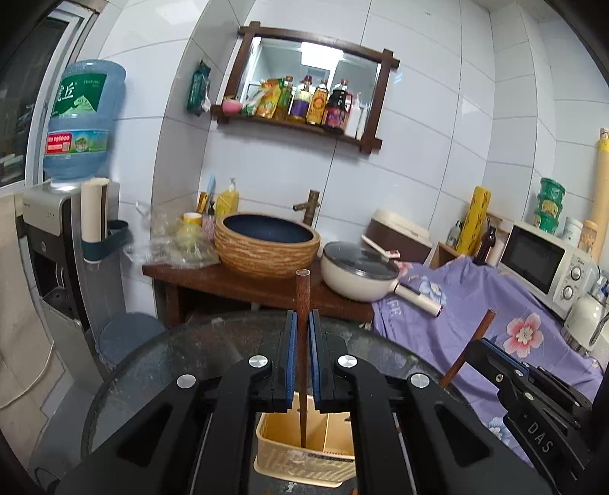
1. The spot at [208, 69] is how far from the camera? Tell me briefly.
About 62.2cm.
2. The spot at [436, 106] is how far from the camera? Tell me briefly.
About 87.6cm.
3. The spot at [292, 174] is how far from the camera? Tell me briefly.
About 101.2cm.
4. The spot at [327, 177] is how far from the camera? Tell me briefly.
About 102.0cm.
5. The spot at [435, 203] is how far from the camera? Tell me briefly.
About 107.2cm.
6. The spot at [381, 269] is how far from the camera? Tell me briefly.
About 75.8cm.
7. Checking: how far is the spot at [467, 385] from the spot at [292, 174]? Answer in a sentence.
That's roughly 107.3cm.
